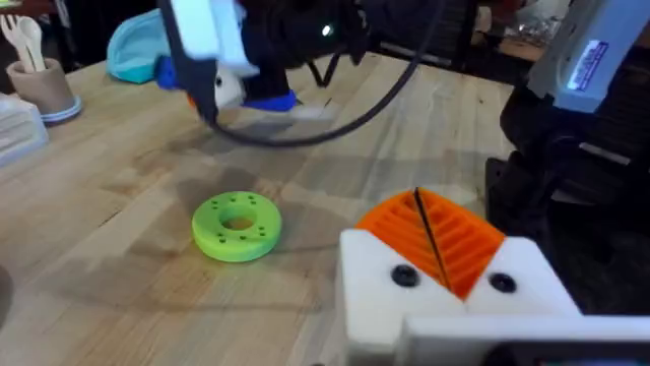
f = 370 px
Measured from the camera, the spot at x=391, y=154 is 0.551 metres away.
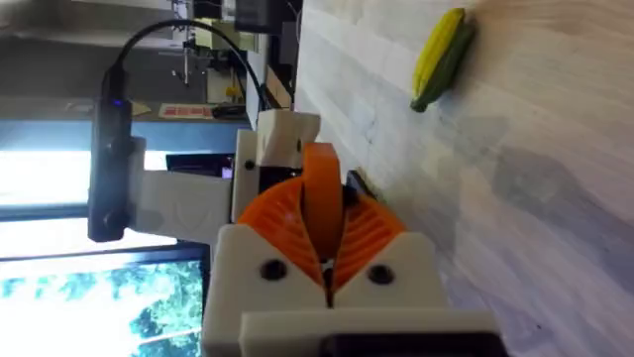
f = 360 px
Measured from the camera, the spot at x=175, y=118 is 3.145 metres away.
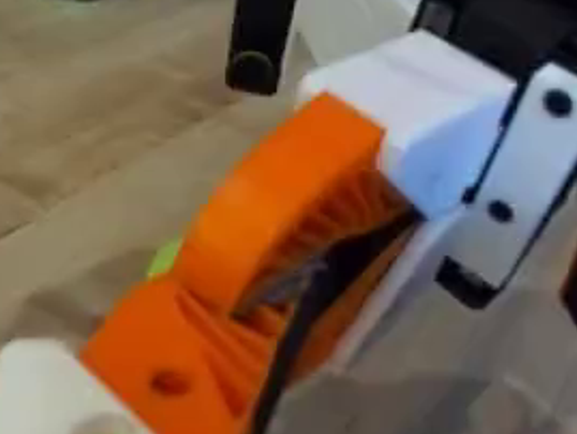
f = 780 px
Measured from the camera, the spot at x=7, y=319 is 0.369 metres away.
